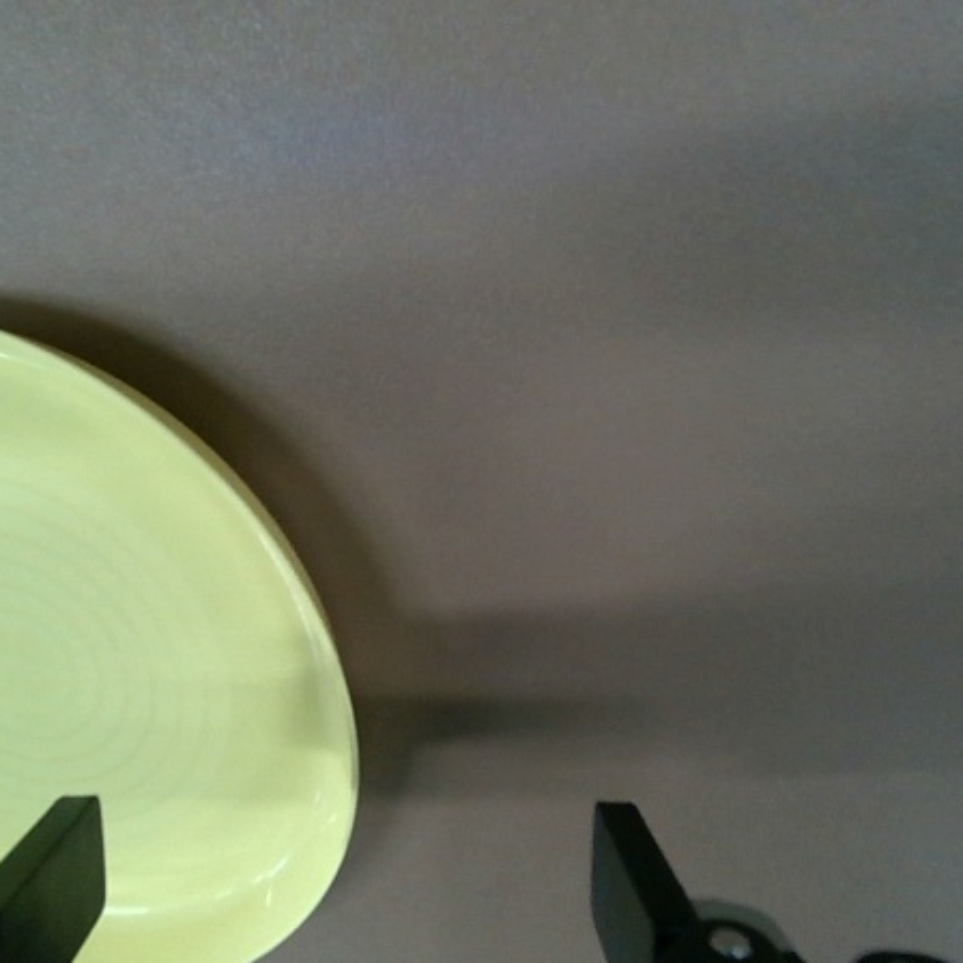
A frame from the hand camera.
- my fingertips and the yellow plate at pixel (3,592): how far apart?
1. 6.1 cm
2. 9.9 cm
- 2. 9.9 cm
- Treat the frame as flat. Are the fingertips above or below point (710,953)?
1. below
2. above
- 2. above
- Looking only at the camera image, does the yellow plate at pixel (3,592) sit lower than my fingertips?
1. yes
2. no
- 2. no
